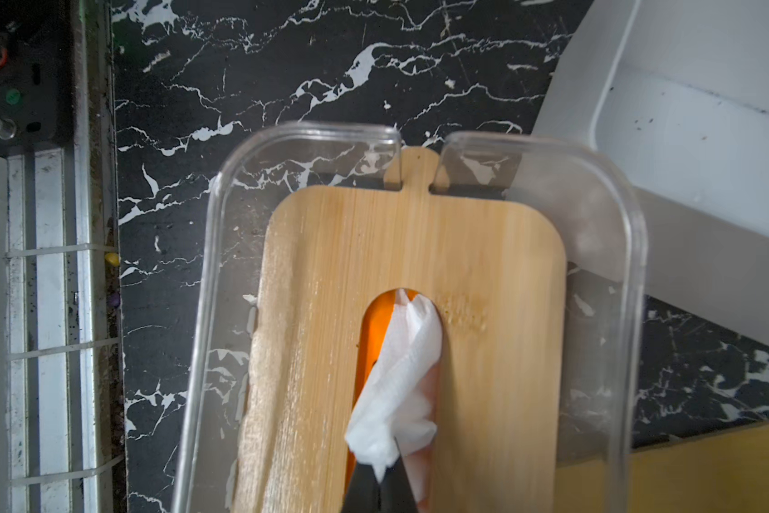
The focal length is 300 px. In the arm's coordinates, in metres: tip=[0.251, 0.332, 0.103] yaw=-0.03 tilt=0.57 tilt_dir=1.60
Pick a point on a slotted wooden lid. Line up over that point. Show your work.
Slotted wooden lid: at (499, 330)
Where the gripper would land: (387, 382)
Error right in the image ≈ 0.039 m
Error up in the image ≈ 0.035 m
Image right, in the arm's axes = (cos(yaw), sin(yaw)) = (cos(-0.03), sin(-0.03)) = (1.000, -0.030)
Image up, in the arm's axes = (-sin(yaw), cos(yaw)) = (0.030, 1.000)
Move = error right × image right + error up × image up = 0.039 × (1.000, -0.030) + 0.035 × (0.030, 1.000) = (0.040, 0.034) m
New position = tip + move = (0.251, 0.332) + (0.040, 0.034) = (0.291, 0.366) m
Distance to move = √(0.040² + 0.034²) = 0.052 m
Lined up before moving (within 0.02 m)? 0.052 ≥ 0.02, so no
